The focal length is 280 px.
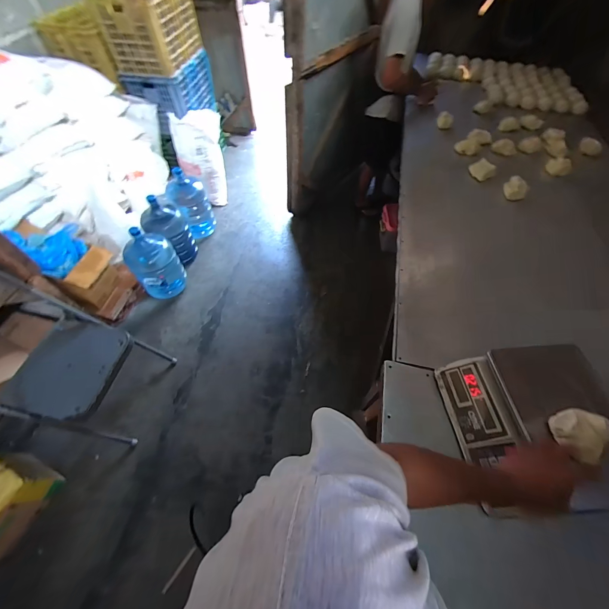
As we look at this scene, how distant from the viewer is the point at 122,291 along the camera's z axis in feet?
5.997

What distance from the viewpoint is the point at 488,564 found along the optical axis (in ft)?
1.861

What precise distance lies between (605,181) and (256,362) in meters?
1.892

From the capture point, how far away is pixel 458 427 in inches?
25.66

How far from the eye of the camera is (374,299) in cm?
230.2

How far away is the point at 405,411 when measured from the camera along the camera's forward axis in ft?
2.297

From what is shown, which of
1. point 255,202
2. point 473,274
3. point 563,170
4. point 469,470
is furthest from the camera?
point 255,202

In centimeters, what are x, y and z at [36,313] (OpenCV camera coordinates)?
(-154.5, 5.3, 158.9)

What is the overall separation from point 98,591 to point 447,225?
7.361ft

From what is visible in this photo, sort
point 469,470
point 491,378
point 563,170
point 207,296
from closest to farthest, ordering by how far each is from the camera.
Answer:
point 469,470 → point 491,378 → point 563,170 → point 207,296

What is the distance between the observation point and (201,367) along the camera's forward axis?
1588 mm

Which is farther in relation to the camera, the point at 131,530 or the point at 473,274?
the point at 131,530

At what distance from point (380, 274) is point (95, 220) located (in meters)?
2.066

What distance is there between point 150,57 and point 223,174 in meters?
0.869

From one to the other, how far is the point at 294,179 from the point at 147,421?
179.2cm

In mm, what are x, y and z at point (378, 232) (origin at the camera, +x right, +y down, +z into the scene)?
(581, -564, 2170)

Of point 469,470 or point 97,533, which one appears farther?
point 97,533

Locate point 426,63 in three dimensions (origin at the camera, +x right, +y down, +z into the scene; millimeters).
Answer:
(892, -1763, 2013)

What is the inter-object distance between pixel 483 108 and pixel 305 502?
219.3 cm

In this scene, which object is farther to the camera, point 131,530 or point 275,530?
point 131,530

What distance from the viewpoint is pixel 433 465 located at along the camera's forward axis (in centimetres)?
40.6

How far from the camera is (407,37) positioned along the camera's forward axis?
1.309 metres

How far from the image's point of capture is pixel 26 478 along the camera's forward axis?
1254 mm
